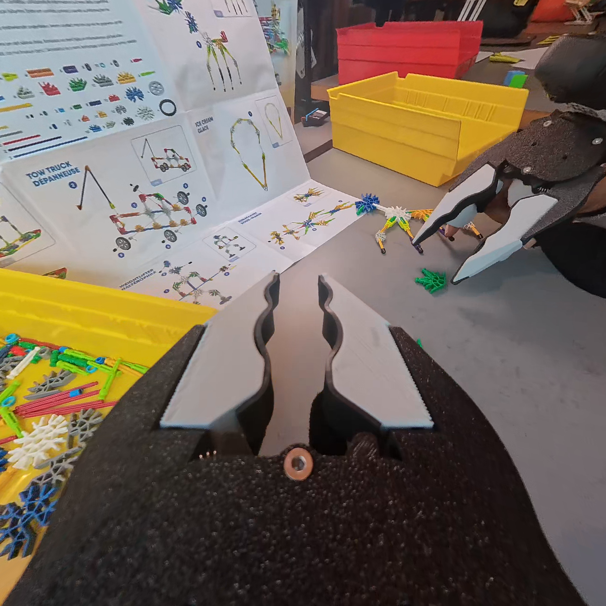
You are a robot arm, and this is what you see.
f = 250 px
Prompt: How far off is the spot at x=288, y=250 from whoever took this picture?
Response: Around 35.1 cm.

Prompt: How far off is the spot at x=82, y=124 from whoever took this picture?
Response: Around 24.9 cm.

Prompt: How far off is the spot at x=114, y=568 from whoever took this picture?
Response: Around 3.9 cm.

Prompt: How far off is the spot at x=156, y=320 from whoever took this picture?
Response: Around 18.1 cm.

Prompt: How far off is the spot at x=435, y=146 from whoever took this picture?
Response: Around 40.3 cm.

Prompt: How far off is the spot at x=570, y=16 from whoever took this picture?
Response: Around 197.7 cm.

